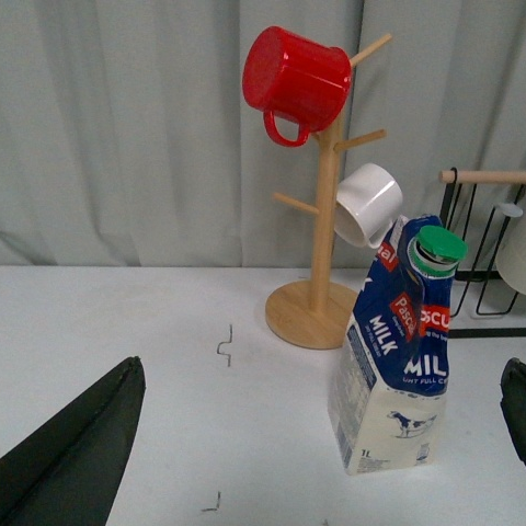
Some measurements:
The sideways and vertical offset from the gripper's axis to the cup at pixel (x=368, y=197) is 0.091 meters right and 0.097 meters down.
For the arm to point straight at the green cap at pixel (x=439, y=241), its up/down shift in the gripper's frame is 0.049 meters down.
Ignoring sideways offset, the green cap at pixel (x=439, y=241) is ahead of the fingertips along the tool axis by 0.163 meters.
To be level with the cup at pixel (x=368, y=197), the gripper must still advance 0.363 meters.
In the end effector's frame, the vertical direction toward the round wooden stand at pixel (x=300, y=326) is down.
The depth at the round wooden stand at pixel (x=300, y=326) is 0.508 meters.
